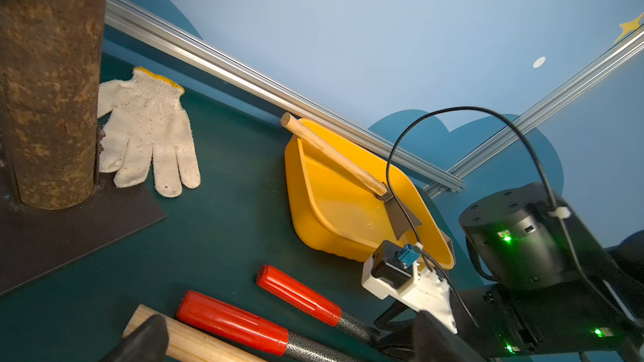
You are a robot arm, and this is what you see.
To measure how far the glove seen at (148,127) is from the gripper, holding the tape's zero end at the glove seen at (148,127), which way would the tape run as seen from the camera, right or left?
right
If the photo were rotated a quarter turn clockwise, would the glove seen at (148,127) end up nearer the bottom or top?
top
Moving the dark base plate seen at (8,242) away from the photo's centre by pulling: which side is the puller on, left or right?
left
